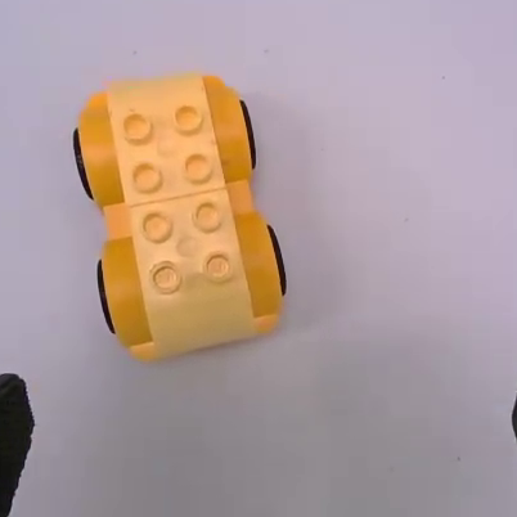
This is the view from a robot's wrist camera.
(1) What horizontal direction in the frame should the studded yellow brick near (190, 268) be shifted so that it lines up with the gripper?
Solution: right
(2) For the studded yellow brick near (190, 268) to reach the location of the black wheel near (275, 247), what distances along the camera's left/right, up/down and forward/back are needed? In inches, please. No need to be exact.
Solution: 1 in to the right, 0 in up and 1 in forward
